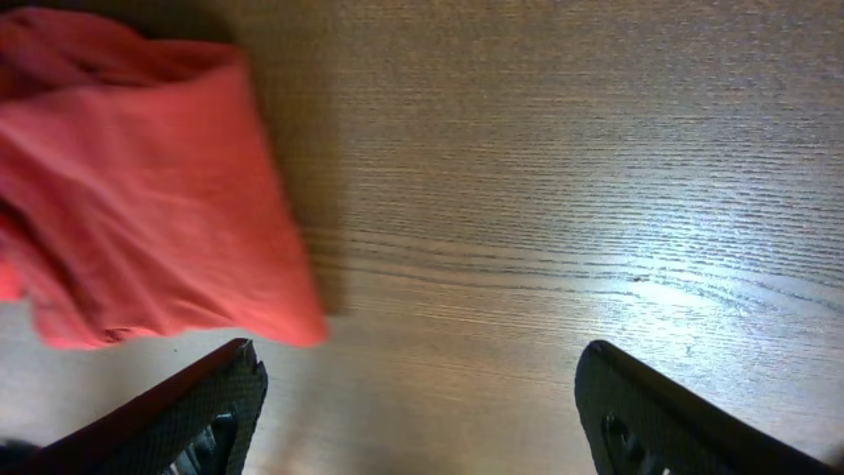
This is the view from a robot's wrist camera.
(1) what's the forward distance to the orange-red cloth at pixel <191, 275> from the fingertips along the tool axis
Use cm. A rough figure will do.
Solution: 13 cm.
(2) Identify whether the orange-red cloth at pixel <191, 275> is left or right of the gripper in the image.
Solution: Looks like left.
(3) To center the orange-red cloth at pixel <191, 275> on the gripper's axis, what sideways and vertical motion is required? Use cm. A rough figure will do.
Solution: It's 12 cm left and 4 cm down in the gripper's frame.
